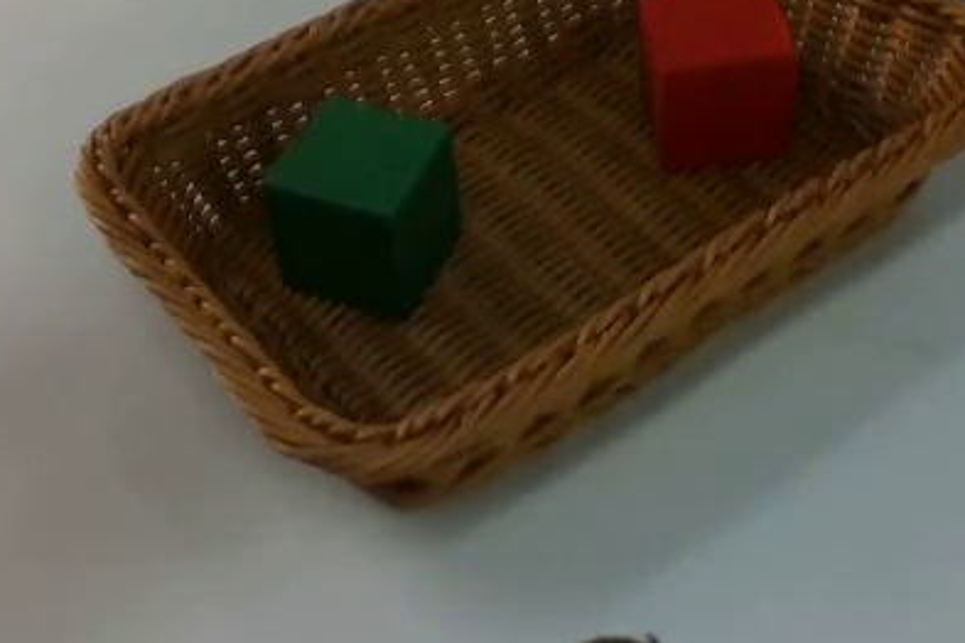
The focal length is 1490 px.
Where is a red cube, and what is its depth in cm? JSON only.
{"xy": [718, 50], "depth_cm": 53.0}
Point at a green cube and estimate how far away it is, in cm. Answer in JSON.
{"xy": [364, 187], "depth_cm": 49.0}
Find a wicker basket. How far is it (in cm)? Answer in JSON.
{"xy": [597, 266], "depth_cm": 53.3}
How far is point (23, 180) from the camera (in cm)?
59.3
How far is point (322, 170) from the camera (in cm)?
49.7
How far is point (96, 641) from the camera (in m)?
0.449
